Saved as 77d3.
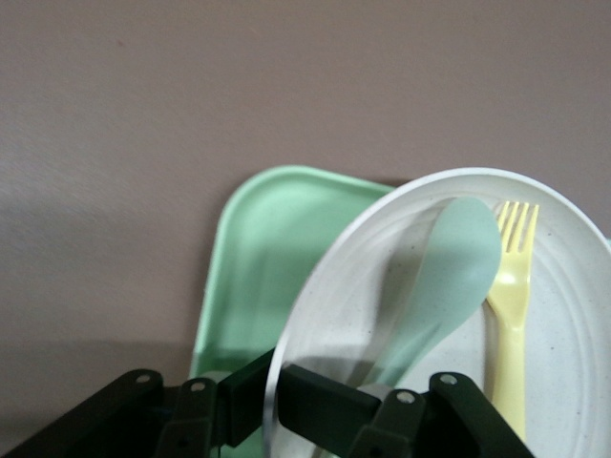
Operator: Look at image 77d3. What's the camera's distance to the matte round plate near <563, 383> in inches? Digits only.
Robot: 6.6
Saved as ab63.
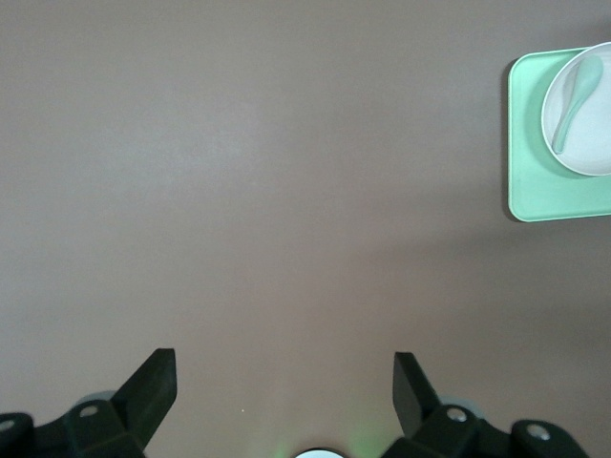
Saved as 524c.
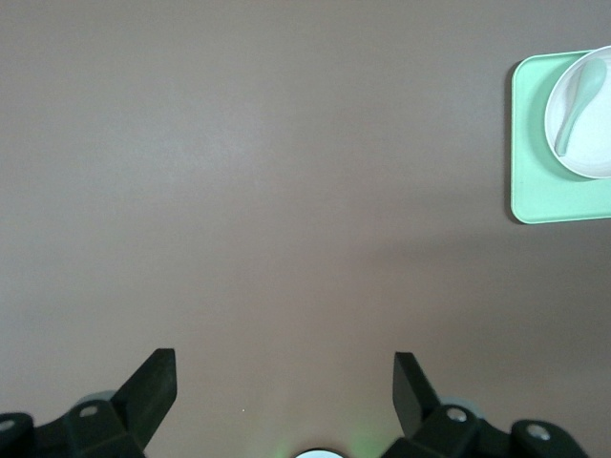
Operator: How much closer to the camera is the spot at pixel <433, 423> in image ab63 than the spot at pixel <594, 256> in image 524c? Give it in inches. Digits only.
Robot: 20.7
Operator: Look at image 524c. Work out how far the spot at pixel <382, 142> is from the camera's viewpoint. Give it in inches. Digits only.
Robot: 24.0
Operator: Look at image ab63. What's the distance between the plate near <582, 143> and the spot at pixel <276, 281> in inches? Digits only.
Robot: 21.6
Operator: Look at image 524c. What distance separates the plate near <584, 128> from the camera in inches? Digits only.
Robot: 23.0
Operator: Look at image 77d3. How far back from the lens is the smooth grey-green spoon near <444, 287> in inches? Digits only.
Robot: 5.9
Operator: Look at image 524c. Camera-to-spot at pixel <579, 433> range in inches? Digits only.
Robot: 26.9
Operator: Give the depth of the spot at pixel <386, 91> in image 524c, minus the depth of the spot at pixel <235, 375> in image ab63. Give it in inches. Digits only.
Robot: -3.6
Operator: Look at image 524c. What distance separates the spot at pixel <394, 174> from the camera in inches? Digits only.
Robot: 24.3
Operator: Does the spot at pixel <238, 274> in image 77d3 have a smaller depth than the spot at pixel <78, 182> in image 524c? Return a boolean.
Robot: True
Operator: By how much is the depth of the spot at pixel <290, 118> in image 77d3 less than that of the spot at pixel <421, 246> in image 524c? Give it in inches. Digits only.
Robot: 18.2
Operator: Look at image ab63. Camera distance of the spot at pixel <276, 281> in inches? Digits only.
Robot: 25.8
